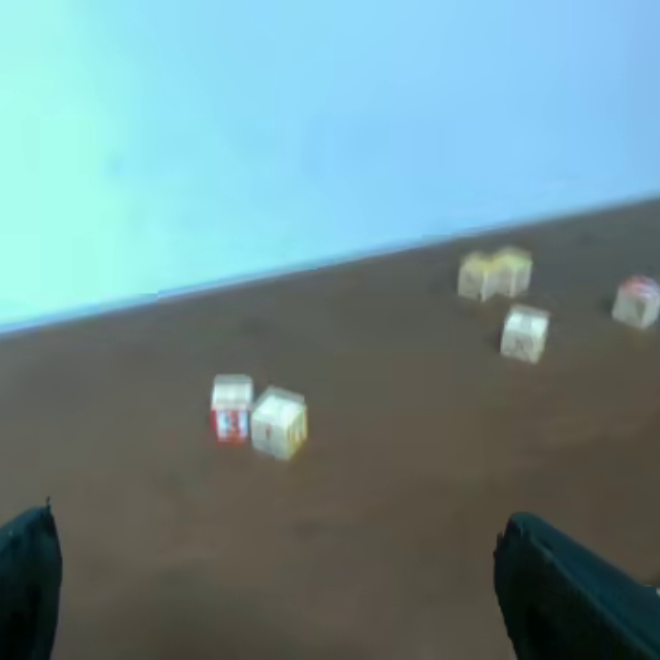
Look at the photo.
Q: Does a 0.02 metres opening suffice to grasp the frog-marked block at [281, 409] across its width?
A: No
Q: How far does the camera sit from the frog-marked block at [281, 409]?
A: ~16.5 inches
